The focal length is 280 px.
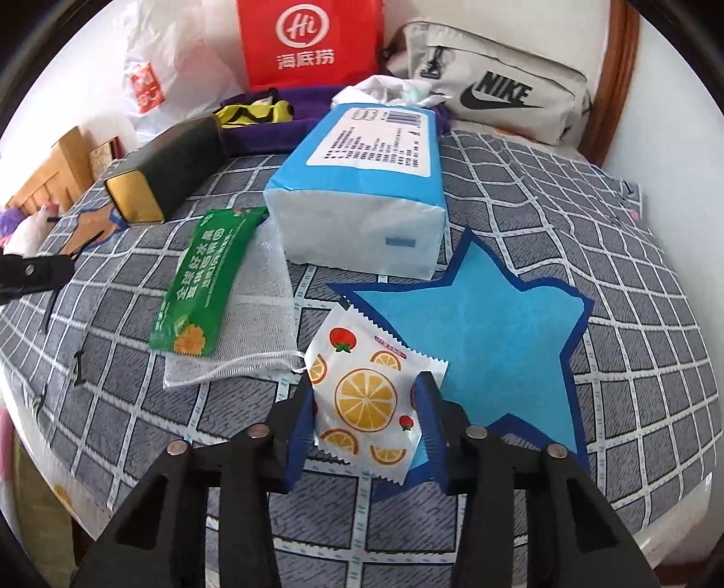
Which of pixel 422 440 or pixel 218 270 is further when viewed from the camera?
pixel 218 270

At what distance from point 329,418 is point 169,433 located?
0.284 ft

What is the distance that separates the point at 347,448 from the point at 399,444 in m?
0.021

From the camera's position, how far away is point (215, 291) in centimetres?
14.1

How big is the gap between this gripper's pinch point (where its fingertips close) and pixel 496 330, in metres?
0.071

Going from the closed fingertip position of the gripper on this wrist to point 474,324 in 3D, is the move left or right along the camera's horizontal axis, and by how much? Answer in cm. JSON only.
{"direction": "right", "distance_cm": 5.4}

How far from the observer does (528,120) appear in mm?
320

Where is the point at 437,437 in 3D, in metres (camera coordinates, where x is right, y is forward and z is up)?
(0.021, 0.077, -0.040)

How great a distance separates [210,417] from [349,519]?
0.079m

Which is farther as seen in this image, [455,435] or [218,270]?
[218,270]

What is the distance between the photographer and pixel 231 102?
331mm

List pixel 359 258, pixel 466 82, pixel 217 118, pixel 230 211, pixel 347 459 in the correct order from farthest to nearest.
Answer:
pixel 466 82 > pixel 217 118 > pixel 230 211 > pixel 359 258 > pixel 347 459

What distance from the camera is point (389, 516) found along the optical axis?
88 millimetres

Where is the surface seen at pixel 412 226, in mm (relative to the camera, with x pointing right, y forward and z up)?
(21, 128, 39)

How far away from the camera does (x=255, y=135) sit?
0.237 meters

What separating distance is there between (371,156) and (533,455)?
0.492 feet

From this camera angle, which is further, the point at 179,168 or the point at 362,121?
the point at 179,168

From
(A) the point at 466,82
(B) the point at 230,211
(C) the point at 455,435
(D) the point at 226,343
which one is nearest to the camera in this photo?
(C) the point at 455,435

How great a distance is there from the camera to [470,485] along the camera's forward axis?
2.37 inches

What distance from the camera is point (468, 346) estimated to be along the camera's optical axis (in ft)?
0.429

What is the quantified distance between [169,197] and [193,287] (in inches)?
4.93

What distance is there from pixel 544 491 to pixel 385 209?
0.124 metres

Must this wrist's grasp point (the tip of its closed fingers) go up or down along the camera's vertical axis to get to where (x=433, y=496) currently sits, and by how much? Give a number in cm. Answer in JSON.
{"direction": "down", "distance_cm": 4.0}

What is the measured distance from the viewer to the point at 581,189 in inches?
10.03

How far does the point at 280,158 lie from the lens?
246mm

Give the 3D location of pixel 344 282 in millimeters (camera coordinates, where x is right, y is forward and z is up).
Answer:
(-13, 156, 15)

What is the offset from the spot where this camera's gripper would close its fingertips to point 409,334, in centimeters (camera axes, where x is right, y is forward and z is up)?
(1.9, 0.6, 2.4)
